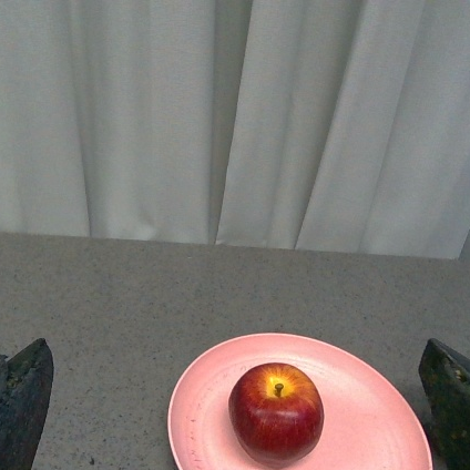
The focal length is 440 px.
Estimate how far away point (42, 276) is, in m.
0.61
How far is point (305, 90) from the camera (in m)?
0.58
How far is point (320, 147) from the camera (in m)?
0.62
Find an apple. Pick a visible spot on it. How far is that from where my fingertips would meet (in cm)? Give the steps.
Where the fingertips would meet: at (235, 353), depth ≈ 10.2 cm
Apple: at (276, 415), depth ≈ 34.2 cm
Forward = object depth − fingertip depth = 34.2 − 10.2 = 24.0 cm
Right of the fingertips ≈ 5.6 cm
Down from the fingertips ≈ 9.2 cm
Distance = √(forward² + right² + down²) = √(24.0² + 5.6² + 9.2²) = 26.3 cm
